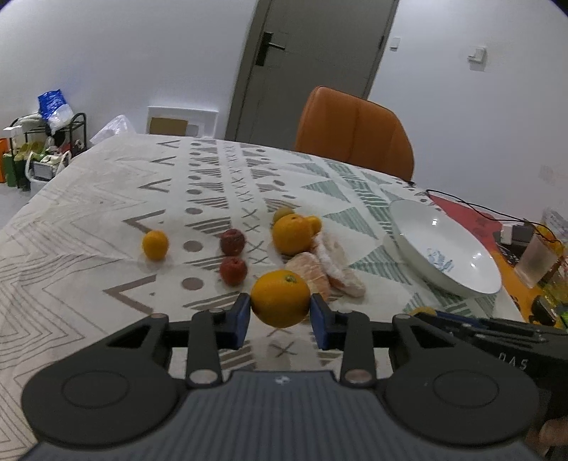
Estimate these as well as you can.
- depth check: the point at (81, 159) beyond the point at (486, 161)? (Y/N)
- N
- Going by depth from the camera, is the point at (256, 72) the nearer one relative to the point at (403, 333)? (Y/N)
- N
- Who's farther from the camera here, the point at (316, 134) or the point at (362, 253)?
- The point at (316, 134) is the farther one.
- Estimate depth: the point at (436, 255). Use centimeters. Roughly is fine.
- Looks like 35 cm.
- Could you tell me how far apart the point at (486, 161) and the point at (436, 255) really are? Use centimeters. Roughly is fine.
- They're about 82 cm apart.
